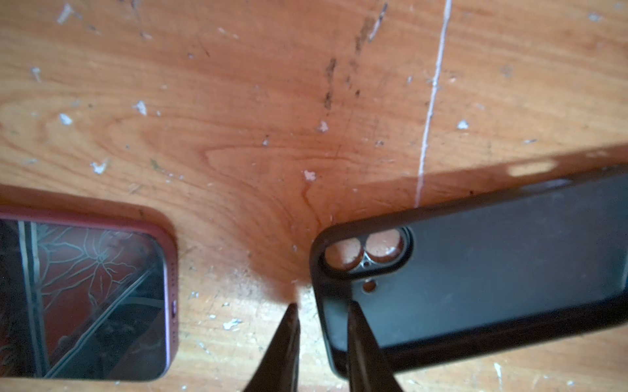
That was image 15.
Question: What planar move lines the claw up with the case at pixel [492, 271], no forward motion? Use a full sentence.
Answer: The gripper is lined up with the case at pixel [492, 271] once it moves 8 centimeters right and 1 centimeter up.

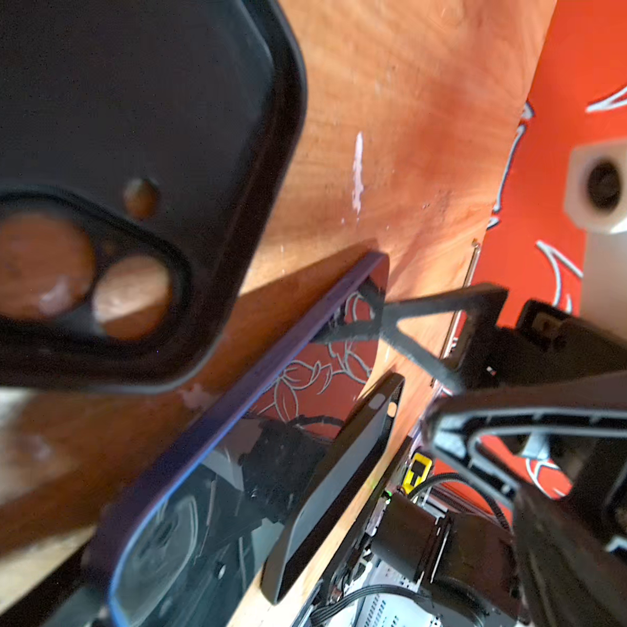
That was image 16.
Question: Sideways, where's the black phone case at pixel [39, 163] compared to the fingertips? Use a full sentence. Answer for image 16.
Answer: The horizontal offset in the image from the tool tip to the black phone case at pixel [39, 163] is 4 centimeters left.

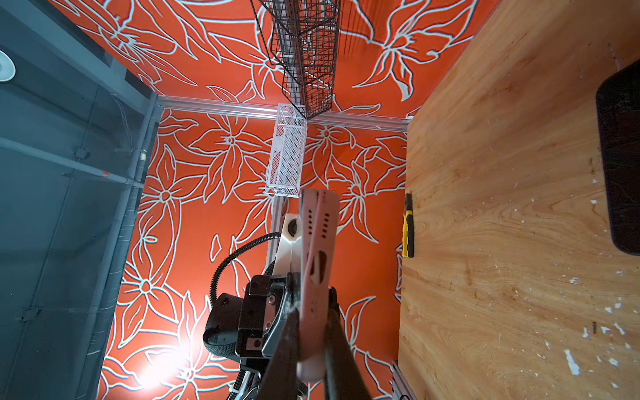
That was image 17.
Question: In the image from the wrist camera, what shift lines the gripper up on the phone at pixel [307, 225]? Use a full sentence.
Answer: The end effector points straight at the phone at pixel [307, 225] after shifting 0 centimeters left and 4 centimeters up.

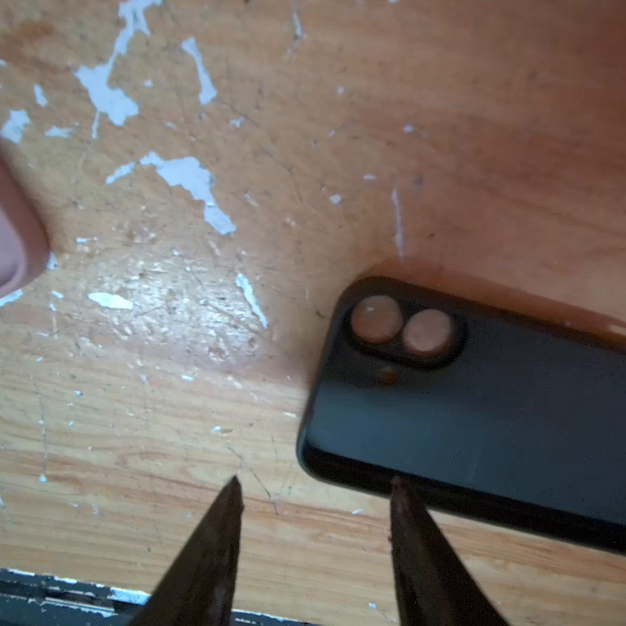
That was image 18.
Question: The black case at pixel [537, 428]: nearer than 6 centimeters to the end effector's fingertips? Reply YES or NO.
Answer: NO.

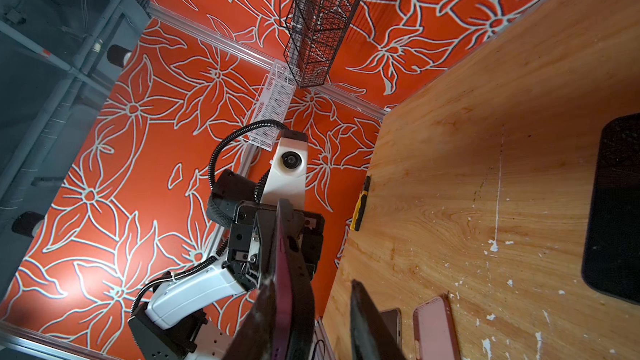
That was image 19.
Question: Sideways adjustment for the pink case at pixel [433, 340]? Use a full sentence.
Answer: Taken left-right from the claw, the pink case at pixel [433, 340] is located 17 centimeters right.

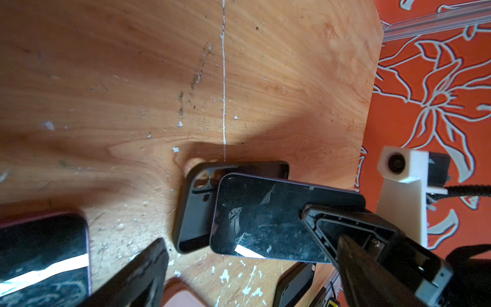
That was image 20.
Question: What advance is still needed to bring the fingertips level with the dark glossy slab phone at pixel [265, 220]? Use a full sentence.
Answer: Projected onto the approach axis, the distance from the fingertips to the dark glossy slab phone at pixel [265, 220] comes to 5 centimeters.

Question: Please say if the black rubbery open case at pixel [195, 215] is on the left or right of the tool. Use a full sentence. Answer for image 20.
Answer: The side of the gripper that the black rubbery open case at pixel [195, 215] is on is the left.

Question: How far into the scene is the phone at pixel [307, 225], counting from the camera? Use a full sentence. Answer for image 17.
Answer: Along the camera's viewing axis, the phone at pixel [307, 225] is 9 centimeters out.

